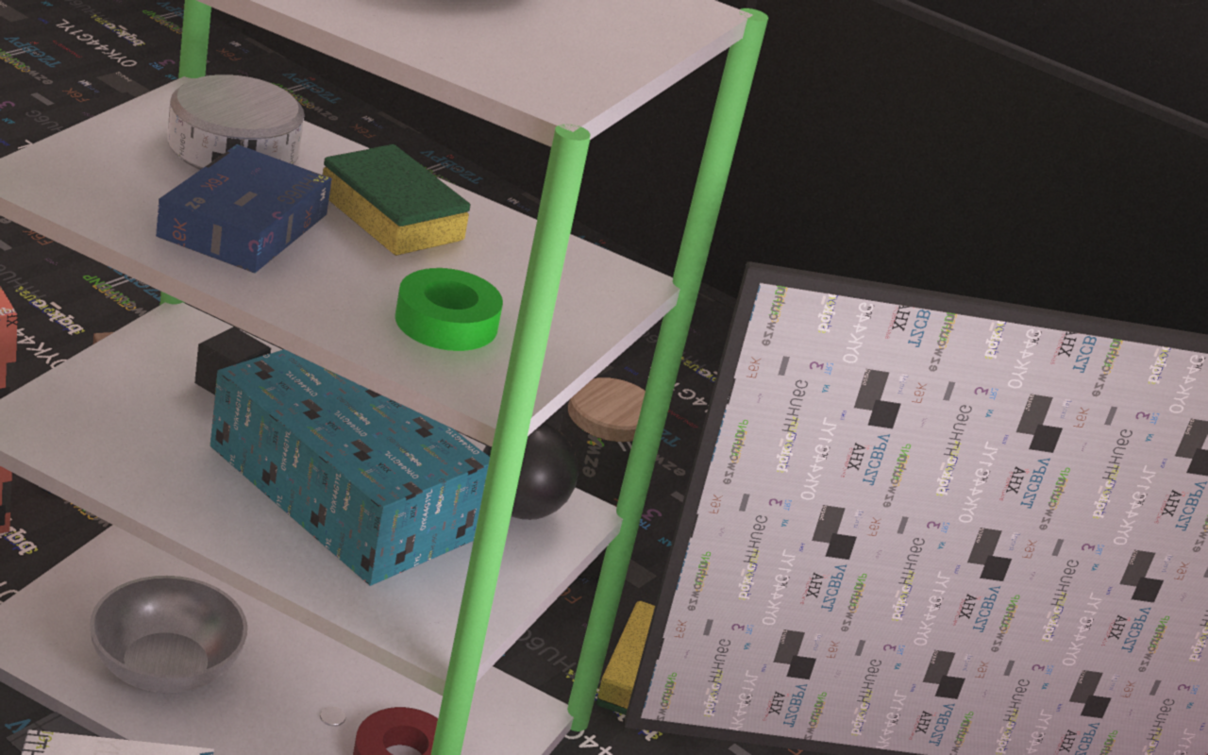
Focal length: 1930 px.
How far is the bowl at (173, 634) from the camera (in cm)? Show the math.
True size ≈ 10.8 cm
Opposite edges: (91, 634), (246, 634)
Apparent size = 246 − 91 = 155 px
Distance from the camera = focal length × true size / apparent size = 1930 × 10.8 / 155 = 134.5 cm
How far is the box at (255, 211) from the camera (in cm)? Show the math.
True size ≈ 8.0 cm
Opposite edges: (180, 184), (306, 230)
Apparent size = √((306 − 180)² + (230 − 184)²) = 134 px
Distance from the camera = focal length × true size / apparent size = 1930 × 8.0 / 134 = 115.2 cm
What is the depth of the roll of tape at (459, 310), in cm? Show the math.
True size ≈ 5.9 cm
Opposite edges: (398, 301), (499, 317)
Apparent size = √((499 − 398)² + (317 − 301)²) = 102 px
Distance from the camera = focal length × true size / apparent size = 1930 × 5.9 / 102 = 111.6 cm
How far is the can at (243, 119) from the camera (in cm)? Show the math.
True size ≈ 8.5 cm
Opposite edges: (168, 124), (303, 116)
Apparent size = √((303 − 168)² + (124 − 116)²) = 135 px
Distance from the camera = focal length × true size / apparent size = 1930 × 8.5 / 135 = 121.5 cm
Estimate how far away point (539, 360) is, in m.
1.015
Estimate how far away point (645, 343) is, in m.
1.902
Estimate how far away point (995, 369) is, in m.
1.171
